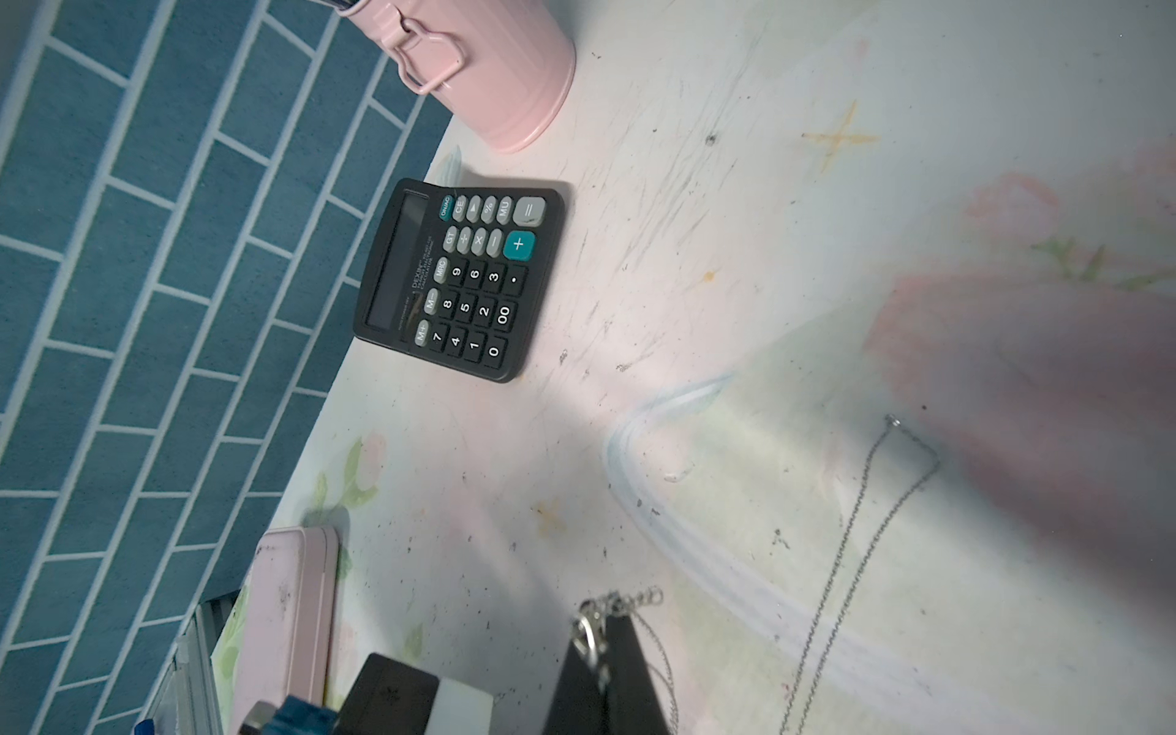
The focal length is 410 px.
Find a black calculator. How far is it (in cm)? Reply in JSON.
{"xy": [463, 248], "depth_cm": 28.0}
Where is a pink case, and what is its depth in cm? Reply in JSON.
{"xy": [487, 54], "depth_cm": 24.3}
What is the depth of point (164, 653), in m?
0.466
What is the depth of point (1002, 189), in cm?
14.8
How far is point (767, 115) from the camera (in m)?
0.204
